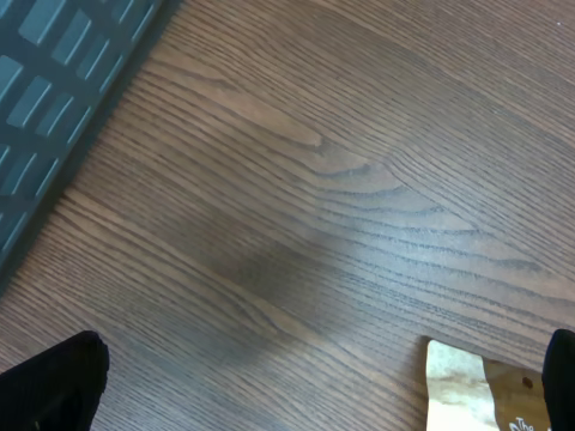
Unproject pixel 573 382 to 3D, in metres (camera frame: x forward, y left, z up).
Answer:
(0.078, -0.061, -0.036)

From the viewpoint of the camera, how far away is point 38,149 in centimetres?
22.7

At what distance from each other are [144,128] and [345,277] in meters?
0.18

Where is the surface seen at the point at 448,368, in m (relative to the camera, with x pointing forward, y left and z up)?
(0.258, -0.111, -0.105)

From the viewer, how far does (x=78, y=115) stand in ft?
0.81

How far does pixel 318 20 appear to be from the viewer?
0.29m

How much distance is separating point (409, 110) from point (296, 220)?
11.8 centimetres

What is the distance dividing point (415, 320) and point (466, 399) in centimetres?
6.0

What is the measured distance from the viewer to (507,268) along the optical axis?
0.28m

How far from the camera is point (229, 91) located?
290 millimetres

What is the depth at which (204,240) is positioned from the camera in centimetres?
28.5

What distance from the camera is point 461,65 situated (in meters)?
0.29

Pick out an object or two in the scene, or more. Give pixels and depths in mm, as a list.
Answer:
- tan paper snack pouch (471, 383): 250 mm

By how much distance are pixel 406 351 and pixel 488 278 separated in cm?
8.1

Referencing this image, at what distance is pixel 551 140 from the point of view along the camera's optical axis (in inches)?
11.07
